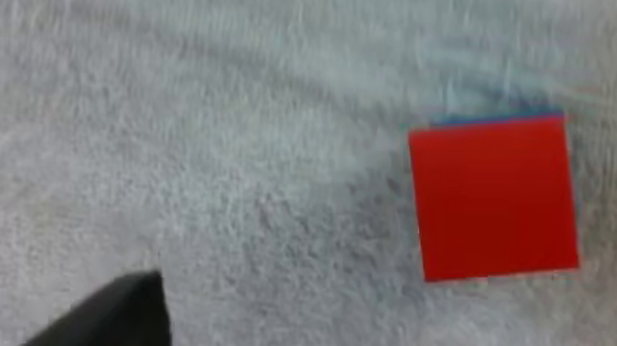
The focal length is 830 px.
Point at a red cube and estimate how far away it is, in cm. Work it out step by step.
Location: (494, 198)
Opposite edges: (415, 198), (572, 182)
Size in the image = sqrt((572 - 415)^2 + (198 - 182)^2) = 158 px
True size: about 4.5 cm
Depth = focal length * true size / size in the image = 830 * 4.5 / 158 = 23.6 cm
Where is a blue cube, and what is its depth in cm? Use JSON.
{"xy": [496, 124], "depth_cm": 23.8}
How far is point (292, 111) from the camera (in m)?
0.281
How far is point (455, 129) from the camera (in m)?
0.238
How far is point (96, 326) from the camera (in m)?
0.083
